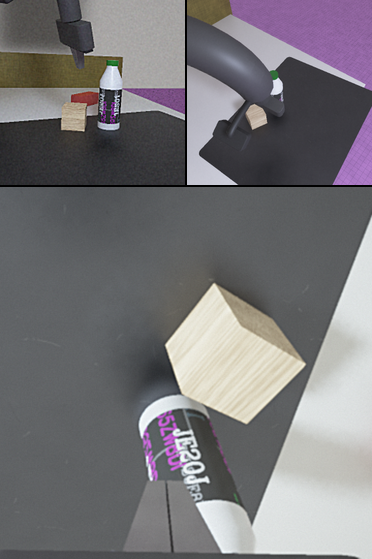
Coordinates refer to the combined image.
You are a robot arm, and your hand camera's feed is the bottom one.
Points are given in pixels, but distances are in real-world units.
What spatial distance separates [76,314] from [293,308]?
0.498 ft

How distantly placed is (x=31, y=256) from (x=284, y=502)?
0.348 meters

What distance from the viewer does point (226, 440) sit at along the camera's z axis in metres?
0.399

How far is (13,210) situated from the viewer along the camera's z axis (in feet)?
0.809

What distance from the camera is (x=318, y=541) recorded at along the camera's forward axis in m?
0.536

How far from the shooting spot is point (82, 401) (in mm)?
338

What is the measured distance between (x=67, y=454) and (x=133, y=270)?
0.556 ft

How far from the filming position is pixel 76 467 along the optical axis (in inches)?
14.94

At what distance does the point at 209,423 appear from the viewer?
1.140 ft

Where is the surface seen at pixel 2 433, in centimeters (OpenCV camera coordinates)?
(-14.1, 4.7, 34.0)

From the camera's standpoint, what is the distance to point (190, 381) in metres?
0.280

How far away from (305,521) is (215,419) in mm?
201

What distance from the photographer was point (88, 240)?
26.7 cm

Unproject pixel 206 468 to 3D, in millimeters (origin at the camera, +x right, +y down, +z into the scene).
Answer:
(13, 62, 298)

